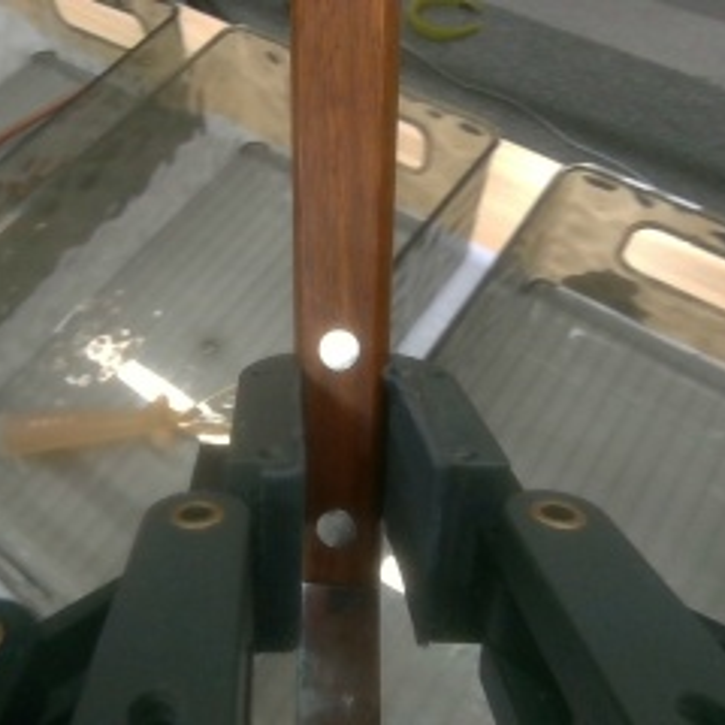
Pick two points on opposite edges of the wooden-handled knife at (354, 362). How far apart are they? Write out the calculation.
Actual span: about 1.1 cm
Opposite edges: (300, 362), (385, 362)
Span in pixels = 385 - 300 = 85 px
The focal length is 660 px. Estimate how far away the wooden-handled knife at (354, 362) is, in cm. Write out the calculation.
Distance from the camera = focal length * actual span / span in pixels = 660 * 1.1 / 85 = 8.5 cm
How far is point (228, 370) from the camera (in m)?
0.323
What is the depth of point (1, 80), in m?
0.450
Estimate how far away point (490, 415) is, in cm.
30.1
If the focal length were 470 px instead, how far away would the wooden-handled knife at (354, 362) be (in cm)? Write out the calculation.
Distance from the camera = focal length * actual span / span in pixels = 470 * 1.1 / 85 = 6.1 cm
